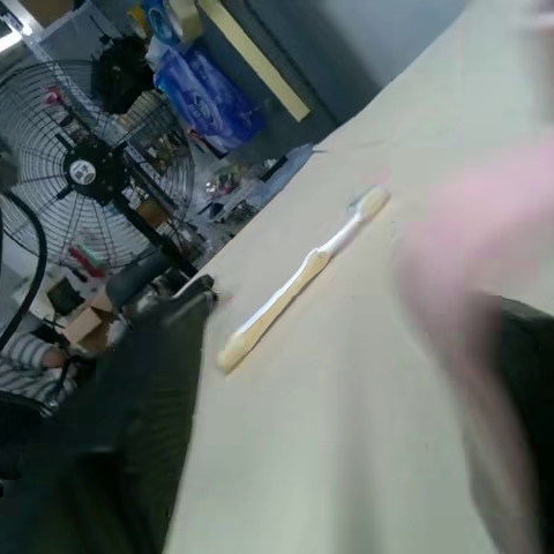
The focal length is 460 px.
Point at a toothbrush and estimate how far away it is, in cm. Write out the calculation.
Pixel: (300, 278)
Opposite edges: (219, 366), (383, 188)
Span in the image = sqrt((383 - 219)^2 + (366 - 188)^2) = 242 px
True span ≈ 18.2 cm
Depth = focal length * true span / span in the image = 460 * 18.2 / 242 = 34.6 cm
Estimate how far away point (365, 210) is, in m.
0.345
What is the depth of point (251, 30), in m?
0.920
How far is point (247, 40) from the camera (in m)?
0.902
